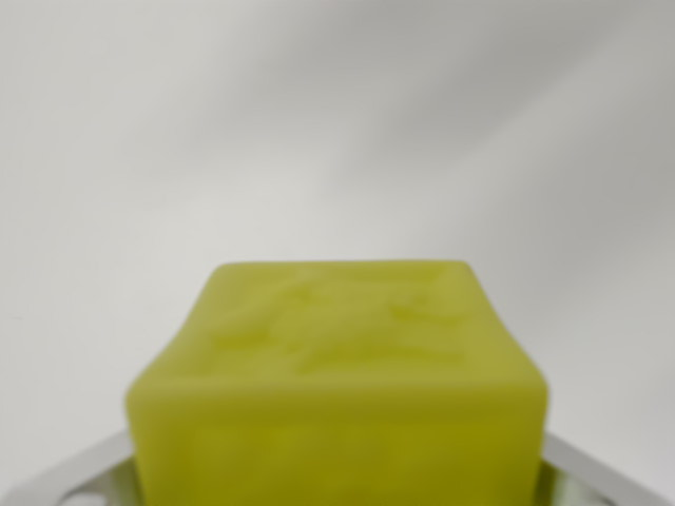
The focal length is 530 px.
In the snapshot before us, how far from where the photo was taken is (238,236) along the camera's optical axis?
13.55 inches

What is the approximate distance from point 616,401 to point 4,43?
1.487 feet

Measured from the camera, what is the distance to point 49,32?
30.9 cm

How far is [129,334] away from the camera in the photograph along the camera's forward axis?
36.5 centimetres

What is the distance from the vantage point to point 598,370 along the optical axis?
370 millimetres

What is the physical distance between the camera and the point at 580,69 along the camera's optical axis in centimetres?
31.2

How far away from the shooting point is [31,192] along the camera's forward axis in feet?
1.105

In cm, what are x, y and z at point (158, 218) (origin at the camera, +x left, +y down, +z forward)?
(11.9, -2.3, 34.1)

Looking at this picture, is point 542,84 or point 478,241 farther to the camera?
point 478,241

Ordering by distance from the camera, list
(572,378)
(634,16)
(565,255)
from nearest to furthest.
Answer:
(634,16), (565,255), (572,378)

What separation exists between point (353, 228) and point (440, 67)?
10.8 centimetres

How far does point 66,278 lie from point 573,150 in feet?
1.089

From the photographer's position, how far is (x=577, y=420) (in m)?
0.382

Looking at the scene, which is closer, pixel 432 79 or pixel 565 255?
pixel 432 79

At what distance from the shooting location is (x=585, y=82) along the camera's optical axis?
31.4 centimetres

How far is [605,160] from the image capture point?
32.8 cm

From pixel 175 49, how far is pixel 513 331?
0.908ft

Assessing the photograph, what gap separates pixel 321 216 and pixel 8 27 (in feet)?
0.689

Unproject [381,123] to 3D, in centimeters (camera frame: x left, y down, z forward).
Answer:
(-2.1, -7.9, 32.2)

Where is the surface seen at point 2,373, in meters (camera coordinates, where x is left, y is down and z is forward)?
(0.240, 0.083, 0.375)

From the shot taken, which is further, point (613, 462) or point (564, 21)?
point (613, 462)

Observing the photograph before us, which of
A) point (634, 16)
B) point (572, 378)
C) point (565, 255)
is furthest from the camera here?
point (572, 378)

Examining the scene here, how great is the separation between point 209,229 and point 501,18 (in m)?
0.215
